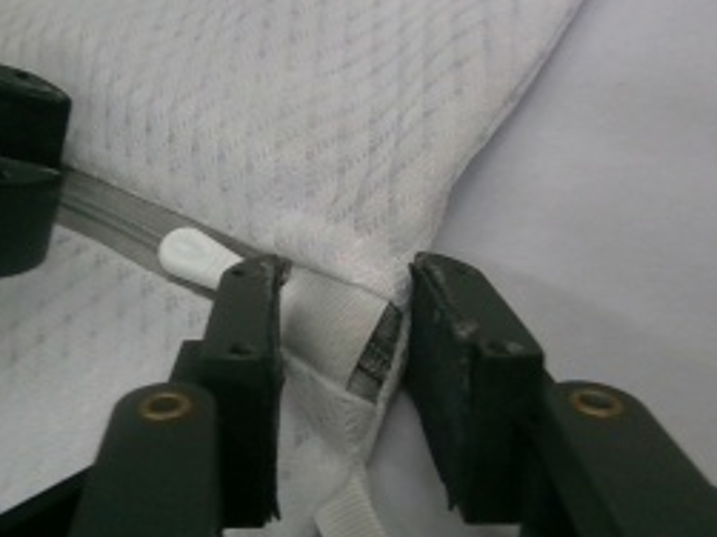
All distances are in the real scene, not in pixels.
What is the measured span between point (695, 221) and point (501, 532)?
0.06 metres

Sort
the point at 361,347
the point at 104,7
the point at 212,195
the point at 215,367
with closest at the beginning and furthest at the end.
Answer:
the point at 215,367 → the point at 361,347 → the point at 212,195 → the point at 104,7

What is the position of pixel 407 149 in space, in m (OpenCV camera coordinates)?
(0.008, -0.021, 0.109)

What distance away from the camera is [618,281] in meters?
0.11

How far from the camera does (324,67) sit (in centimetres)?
13.8

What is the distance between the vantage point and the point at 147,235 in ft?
0.41

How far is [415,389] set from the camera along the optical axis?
93mm

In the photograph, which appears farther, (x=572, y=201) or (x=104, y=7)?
(x=104, y=7)

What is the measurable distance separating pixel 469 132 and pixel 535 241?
0.078 ft

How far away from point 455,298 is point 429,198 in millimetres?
26

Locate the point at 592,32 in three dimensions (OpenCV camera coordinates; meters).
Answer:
(0.050, -0.050, 0.138)

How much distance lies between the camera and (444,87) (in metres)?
0.13

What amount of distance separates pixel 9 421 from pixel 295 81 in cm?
9.0

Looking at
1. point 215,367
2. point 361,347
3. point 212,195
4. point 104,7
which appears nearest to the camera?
point 215,367

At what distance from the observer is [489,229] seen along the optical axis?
122 mm

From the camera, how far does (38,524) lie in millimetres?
59

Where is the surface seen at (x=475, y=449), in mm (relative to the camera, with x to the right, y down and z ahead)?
(14, 22, 74)

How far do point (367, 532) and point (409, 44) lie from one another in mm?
100

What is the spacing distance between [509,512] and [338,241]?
0.154 ft

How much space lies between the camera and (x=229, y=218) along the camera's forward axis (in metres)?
0.12

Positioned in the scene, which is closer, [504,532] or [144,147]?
[504,532]

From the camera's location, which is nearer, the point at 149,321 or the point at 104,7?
the point at 149,321

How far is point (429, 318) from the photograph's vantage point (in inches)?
3.41
